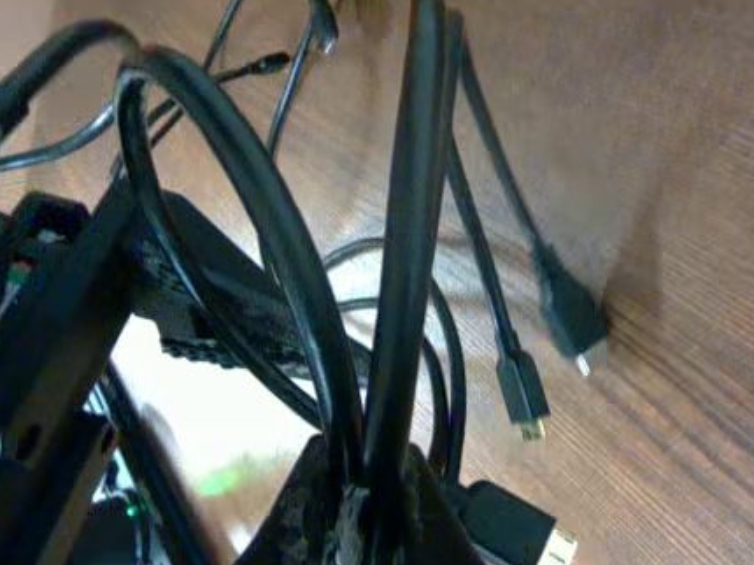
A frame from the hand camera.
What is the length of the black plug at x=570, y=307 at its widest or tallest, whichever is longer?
2.1 inches
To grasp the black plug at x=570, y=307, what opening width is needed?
0.8 inches
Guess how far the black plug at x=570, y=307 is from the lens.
8.9 inches
